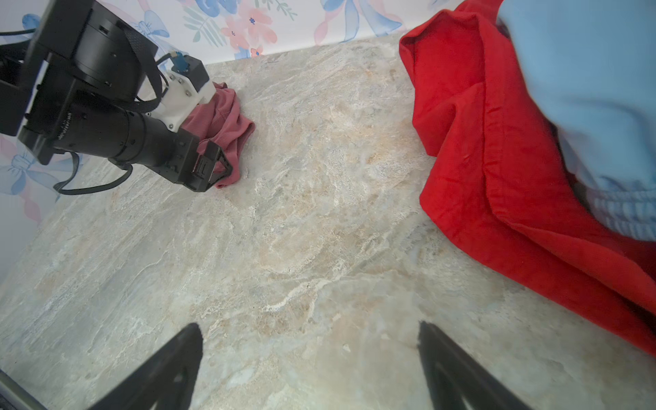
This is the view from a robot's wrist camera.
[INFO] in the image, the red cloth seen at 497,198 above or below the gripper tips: above
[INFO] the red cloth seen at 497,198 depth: 24 cm
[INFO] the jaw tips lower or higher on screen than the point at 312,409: higher
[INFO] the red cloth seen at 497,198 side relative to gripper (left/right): right
